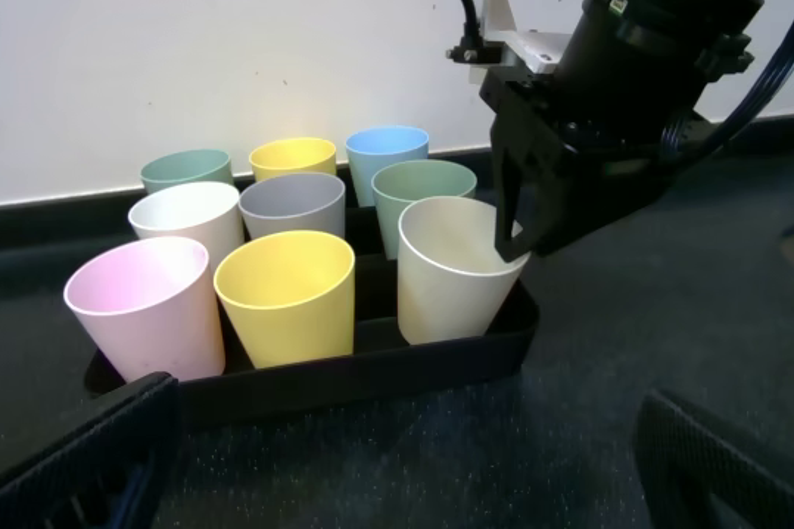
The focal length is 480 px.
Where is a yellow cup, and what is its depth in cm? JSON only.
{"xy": [283, 279], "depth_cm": 28.7}
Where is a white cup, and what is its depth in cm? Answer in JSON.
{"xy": [457, 279], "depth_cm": 25.1}
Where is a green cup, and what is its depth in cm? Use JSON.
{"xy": [408, 181], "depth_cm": 37.0}
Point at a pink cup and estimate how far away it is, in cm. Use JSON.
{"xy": [155, 338], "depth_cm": 24.5}
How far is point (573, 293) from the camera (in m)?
0.36
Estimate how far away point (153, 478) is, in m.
0.10
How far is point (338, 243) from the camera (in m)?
0.27
